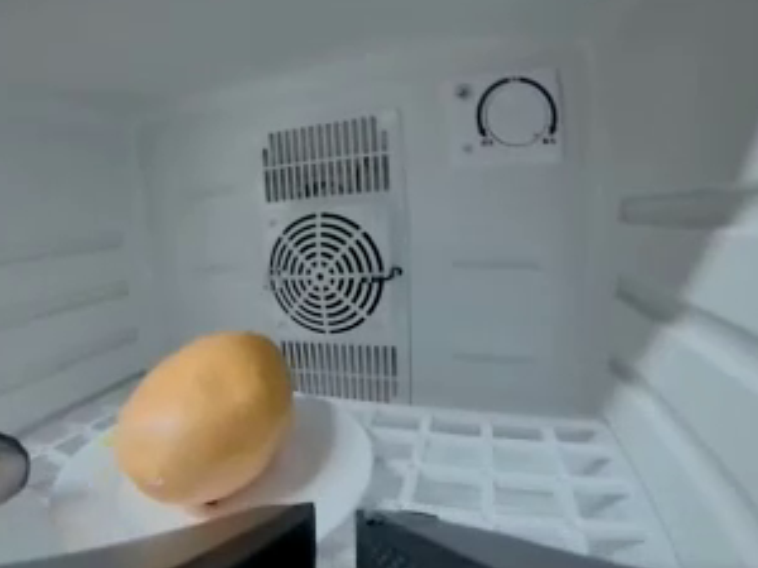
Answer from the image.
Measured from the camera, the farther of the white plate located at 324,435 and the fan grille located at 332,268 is the fan grille.
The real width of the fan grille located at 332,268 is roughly 79 millimeters.
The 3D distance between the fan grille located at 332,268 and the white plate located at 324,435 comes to 103 millimeters.
